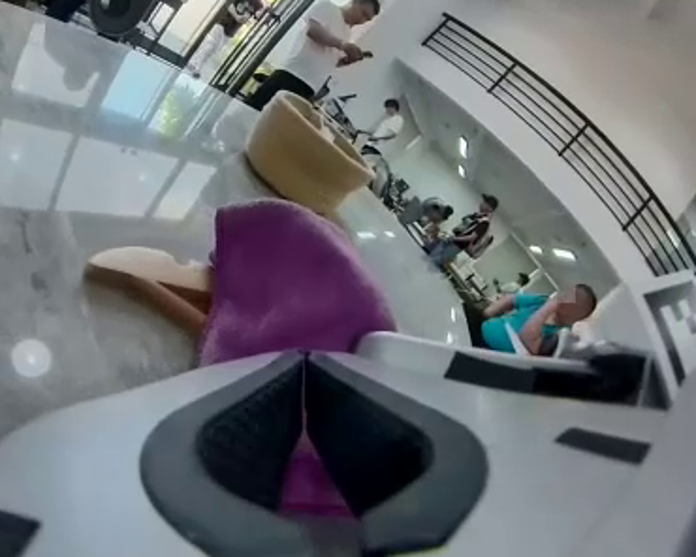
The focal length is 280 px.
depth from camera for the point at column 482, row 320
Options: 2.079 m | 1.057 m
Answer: 2.079 m
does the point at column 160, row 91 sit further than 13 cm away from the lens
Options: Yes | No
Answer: Yes
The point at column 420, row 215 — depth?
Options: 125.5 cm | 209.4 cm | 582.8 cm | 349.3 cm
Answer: 349.3 cm
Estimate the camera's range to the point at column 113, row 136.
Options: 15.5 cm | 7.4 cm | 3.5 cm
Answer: 15.5 cm
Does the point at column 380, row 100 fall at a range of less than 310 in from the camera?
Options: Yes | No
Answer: Yes
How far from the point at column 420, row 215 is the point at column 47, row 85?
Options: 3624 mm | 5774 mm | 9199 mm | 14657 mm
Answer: 3624 mm
